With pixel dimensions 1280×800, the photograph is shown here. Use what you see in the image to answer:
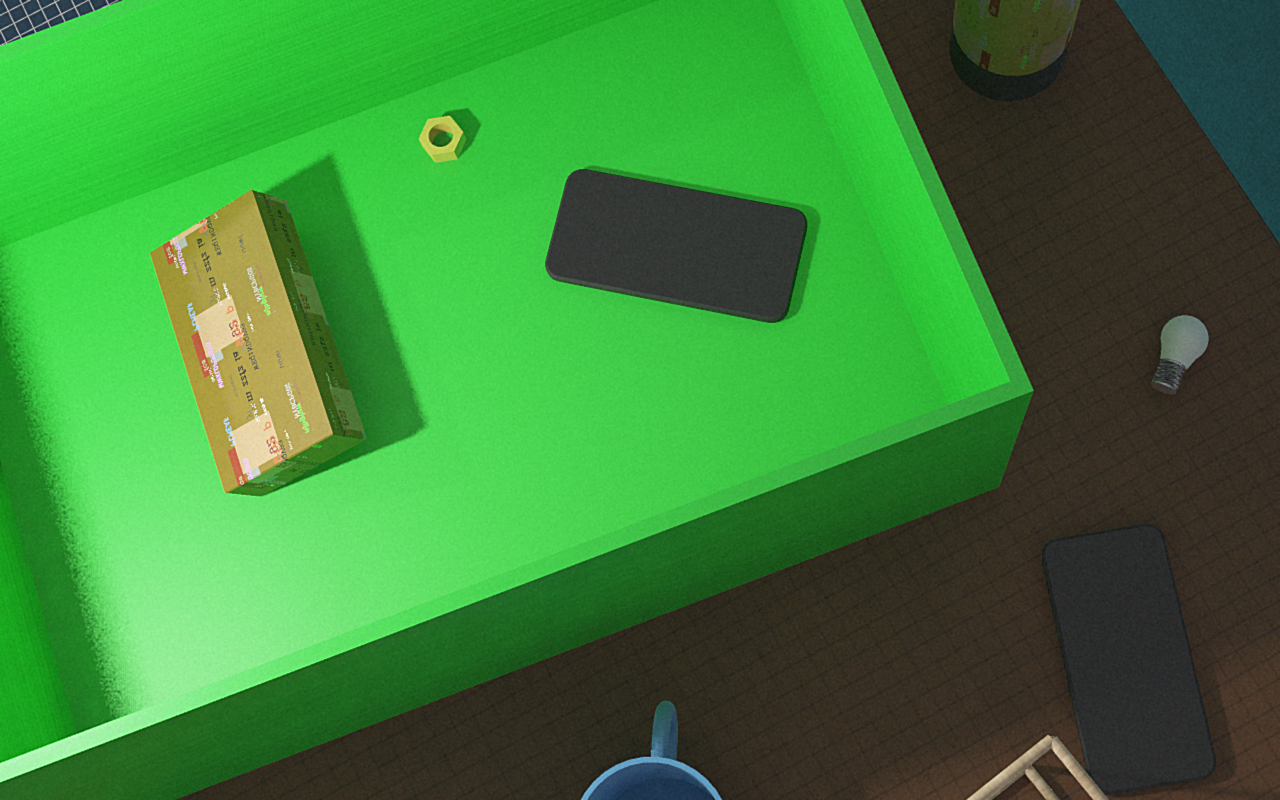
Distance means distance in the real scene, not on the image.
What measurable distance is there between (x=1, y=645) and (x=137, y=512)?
5.57 inches

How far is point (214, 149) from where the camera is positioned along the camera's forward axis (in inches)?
52.55

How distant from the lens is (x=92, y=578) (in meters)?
1.288

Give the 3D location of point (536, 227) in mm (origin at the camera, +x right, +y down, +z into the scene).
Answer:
(-68, -113, 1325)

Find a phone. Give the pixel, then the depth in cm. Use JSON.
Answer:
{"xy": [1127, 659], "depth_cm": 121.2}

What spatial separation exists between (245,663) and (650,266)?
358mm

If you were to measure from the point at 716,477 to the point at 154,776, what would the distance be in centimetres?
38.2

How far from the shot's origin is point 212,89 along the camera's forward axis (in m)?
1.262

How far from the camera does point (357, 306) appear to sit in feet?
4.336

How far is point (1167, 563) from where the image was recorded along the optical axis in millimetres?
1225

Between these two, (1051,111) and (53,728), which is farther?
(1051,111)

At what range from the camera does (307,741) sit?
4.024 feet

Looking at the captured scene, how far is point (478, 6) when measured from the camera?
50.51 inches

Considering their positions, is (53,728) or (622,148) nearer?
(53,728)

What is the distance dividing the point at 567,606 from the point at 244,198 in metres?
0.353

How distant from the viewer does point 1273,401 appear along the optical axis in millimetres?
1254

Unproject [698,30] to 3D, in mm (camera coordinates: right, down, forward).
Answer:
(39, -247, 1353)

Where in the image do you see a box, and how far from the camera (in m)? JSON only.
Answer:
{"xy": [256, 345], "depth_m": 1.262}

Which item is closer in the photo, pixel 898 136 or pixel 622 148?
pixel 898 136
